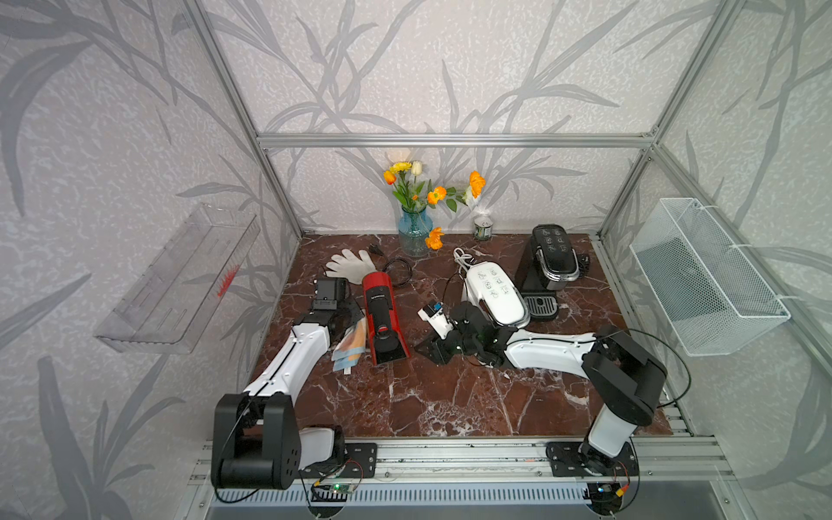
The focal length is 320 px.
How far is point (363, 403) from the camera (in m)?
0.842
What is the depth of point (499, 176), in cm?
109.1
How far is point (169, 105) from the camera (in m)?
0.678
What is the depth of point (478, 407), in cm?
83.4
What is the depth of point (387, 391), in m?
0.857
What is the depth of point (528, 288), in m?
1.024
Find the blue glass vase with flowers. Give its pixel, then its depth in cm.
(416, 235), 107.8 cm
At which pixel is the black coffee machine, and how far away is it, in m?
(546, 263), 0.844 m
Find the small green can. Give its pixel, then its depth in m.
(483, 226), 1.180 m
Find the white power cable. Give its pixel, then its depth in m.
(461, 257), 1.112 m
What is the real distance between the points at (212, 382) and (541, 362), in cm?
80.4
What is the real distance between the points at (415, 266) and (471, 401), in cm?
49.1
